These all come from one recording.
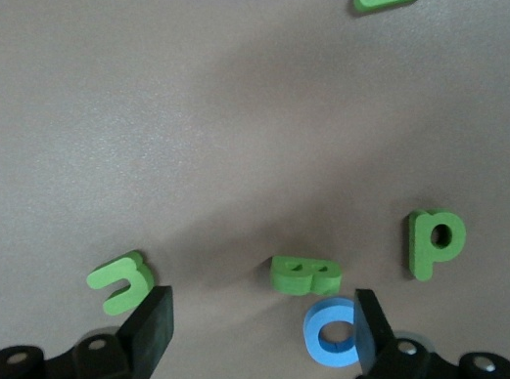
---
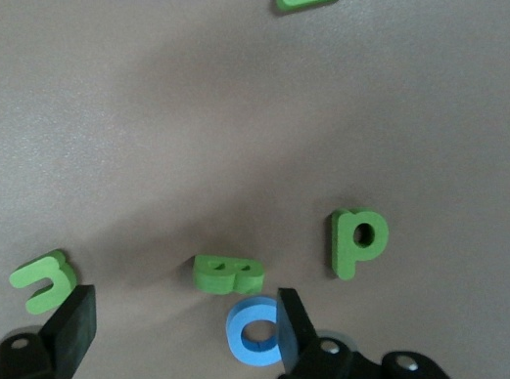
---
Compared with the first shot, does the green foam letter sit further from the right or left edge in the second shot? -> right
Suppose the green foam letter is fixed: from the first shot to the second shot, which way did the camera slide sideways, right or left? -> right
